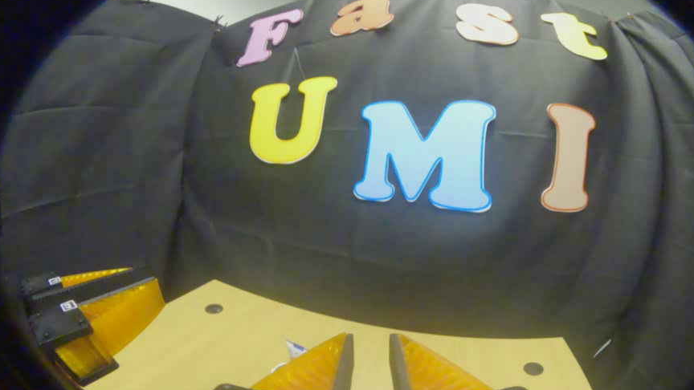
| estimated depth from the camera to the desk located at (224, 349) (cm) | 39.2 |
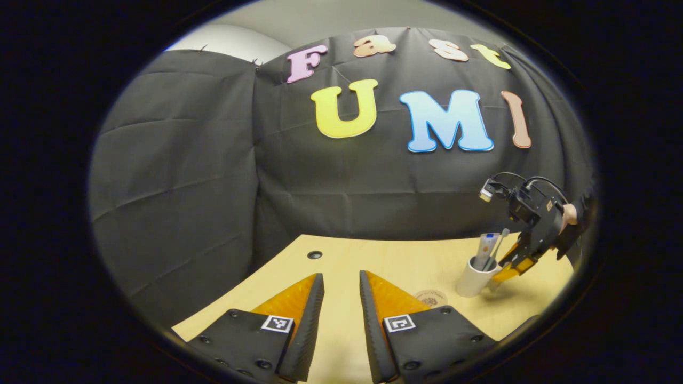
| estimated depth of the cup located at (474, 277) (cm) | 29.6 |
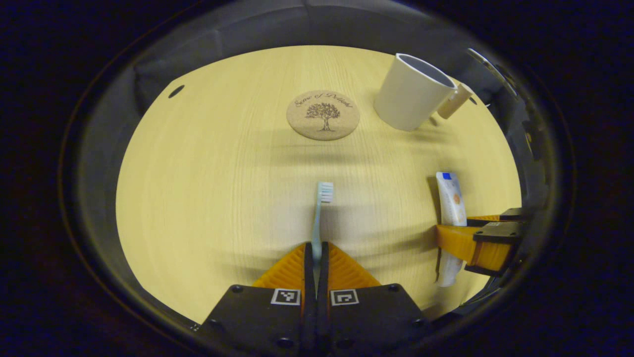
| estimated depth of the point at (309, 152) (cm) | 18.0 |
